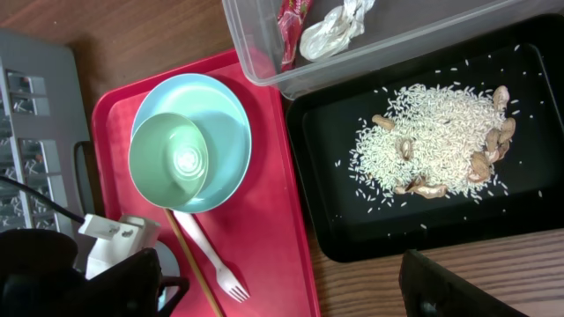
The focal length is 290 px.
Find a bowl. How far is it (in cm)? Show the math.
Position in the image: (169, 149)
Edge pixels: (168, 113), (168, 207)
Span in pixels = 207 - 113 = 94 px
True span ≈ 12.0 cm
Depth = focal length × true span / span in pixels = 290 × 12.0 / 94 = 37.0 cm
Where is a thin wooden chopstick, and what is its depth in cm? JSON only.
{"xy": [214, 305], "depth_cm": 38.7}
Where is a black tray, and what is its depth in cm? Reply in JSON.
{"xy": [461, 221], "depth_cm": 30.2}
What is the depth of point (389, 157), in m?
0.319
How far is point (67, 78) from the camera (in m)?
0.442
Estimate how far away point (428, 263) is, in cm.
7.9
